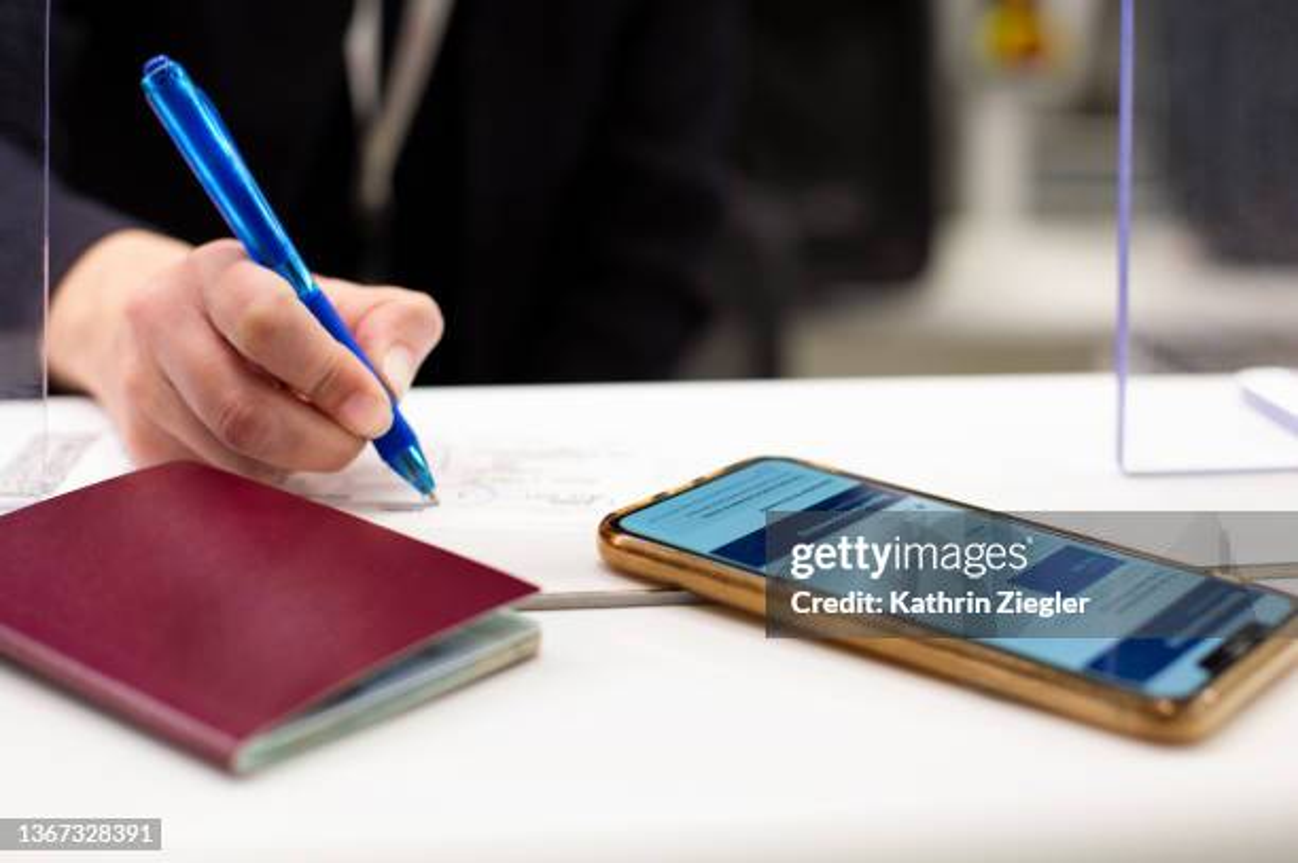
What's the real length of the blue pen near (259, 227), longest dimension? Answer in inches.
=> approx. 5.2 inches
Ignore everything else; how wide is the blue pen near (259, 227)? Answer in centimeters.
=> approx. 1.0 centimeters
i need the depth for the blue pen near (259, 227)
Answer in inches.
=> approx. 23.5 inches
